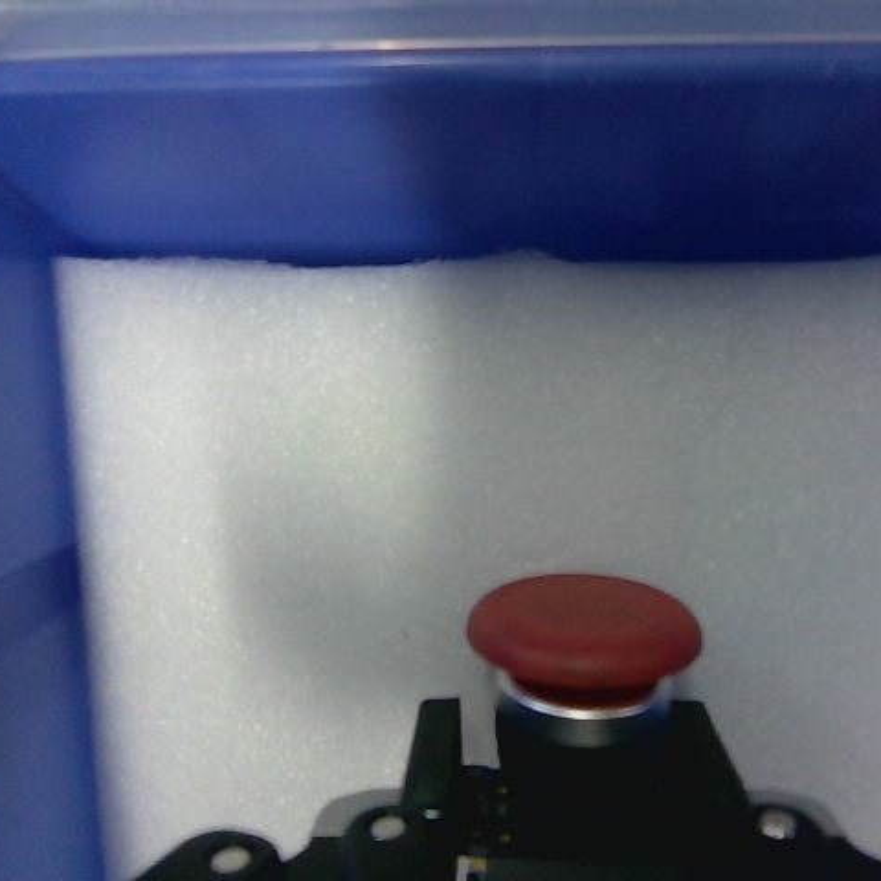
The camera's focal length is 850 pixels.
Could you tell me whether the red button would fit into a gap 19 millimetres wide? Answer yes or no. no
